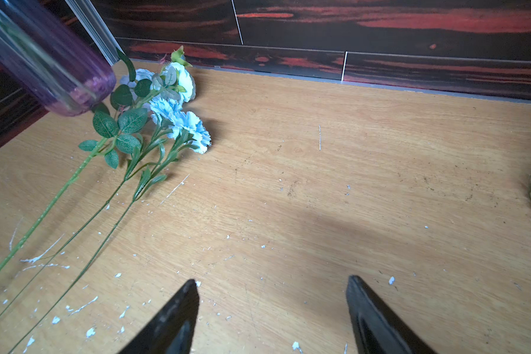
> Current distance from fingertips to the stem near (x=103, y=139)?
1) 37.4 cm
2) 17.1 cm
1
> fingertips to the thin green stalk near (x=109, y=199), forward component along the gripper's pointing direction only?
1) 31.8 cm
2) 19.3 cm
2
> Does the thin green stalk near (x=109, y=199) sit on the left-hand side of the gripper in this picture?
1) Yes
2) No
1
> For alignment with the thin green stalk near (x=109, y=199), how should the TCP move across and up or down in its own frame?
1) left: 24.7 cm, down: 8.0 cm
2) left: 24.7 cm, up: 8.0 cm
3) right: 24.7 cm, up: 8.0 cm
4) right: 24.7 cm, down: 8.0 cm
1
